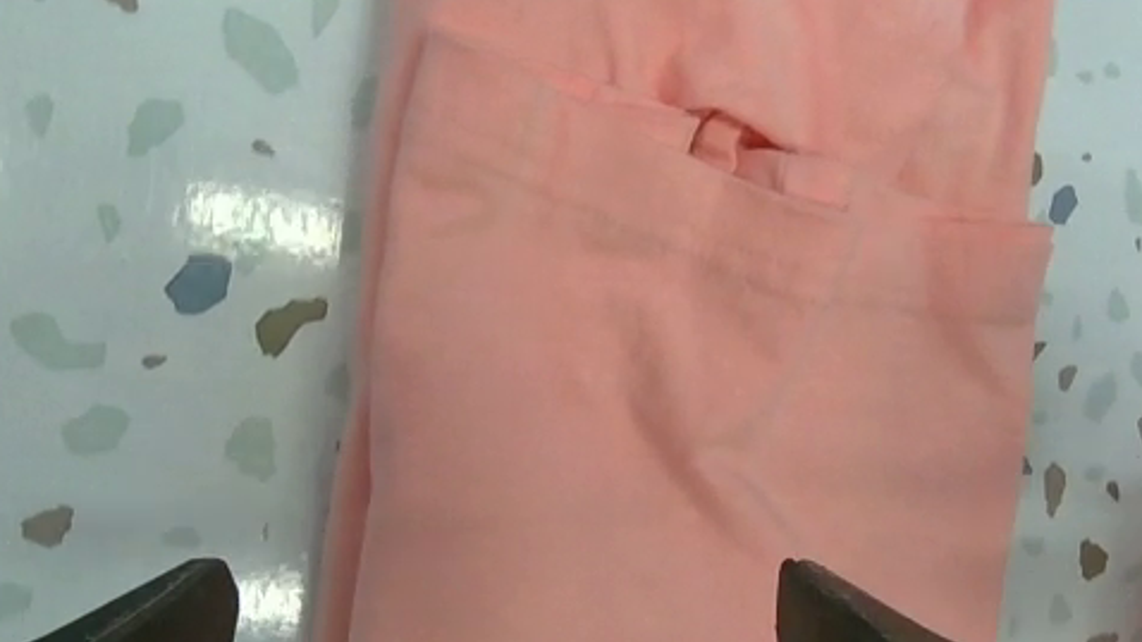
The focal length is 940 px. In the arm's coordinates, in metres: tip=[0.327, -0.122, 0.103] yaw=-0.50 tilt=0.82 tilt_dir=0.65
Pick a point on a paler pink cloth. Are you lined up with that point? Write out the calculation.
Paler pink cloth: pixel (705, 261)
Going straight down, the gripper lands at: (383, 495)
Offset right in the picture ≈ 0.091 m
Offset up in the picture ≈ 0.057 m
Picture right, in the arm's axes = (cos(yaw), sin(yaw)) = (cos(-0.50), sin(-0.50)) = (0.878, -0.479)
Picture up, in the arm's axes = (-sin(yaw), cos(yaw)) = (0.479, 0.878)
Move = offset right × picture right + offset up × picture up = 0.091 × (0.878, -0.479) + 0.057 × (0.479, 0.878) = (0.107, 0.006) m
Target = tip + move = (0.327, -0.122) + (0.107, 0.006) = (0.434, -0.116) m
Distance to move = √(0.107² + 0.006²) = 0.107 m
Lined up (within 0.02 m)? 0.107 ≥ 0.02, so no
